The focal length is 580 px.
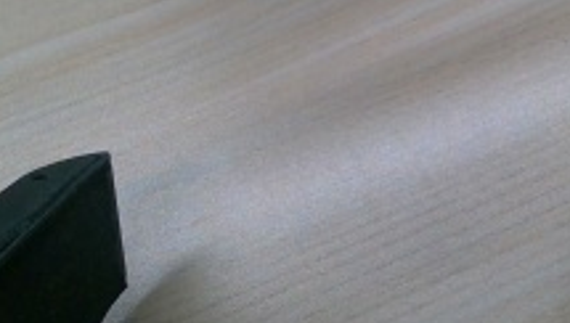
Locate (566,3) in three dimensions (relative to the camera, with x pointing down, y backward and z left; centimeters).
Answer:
(-4.9, -17.0, -8.8)

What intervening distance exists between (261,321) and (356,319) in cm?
2.3

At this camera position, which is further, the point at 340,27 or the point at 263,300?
the point at 340,27

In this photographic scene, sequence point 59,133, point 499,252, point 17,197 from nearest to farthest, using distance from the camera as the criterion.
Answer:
1. point 17,197
2. point 499,252
3. point 59,133

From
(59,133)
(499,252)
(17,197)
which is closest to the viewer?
(17,197)

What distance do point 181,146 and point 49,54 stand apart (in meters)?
0.06

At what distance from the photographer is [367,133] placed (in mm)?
159

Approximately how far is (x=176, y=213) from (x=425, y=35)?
90 mm

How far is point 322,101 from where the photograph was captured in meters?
0.17

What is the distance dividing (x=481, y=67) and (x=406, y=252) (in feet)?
0.20

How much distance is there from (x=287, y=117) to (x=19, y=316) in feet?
0.33

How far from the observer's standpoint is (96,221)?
0.10m

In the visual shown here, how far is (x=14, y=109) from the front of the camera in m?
0.18

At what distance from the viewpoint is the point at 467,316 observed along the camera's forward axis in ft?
0.43

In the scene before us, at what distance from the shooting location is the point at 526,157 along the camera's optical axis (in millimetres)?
148

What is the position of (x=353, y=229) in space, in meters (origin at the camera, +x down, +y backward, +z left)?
(0.017, -0.146, -0.018)

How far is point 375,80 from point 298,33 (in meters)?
0.03

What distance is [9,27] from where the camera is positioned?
0.657 feet

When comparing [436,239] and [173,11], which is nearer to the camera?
[436,239]

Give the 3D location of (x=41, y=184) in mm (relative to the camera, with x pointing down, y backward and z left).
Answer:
(3, -90, 36)

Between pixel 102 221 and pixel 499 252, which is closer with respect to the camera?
pixel 102 221

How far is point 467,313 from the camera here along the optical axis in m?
0.13

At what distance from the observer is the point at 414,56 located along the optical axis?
16.9cm
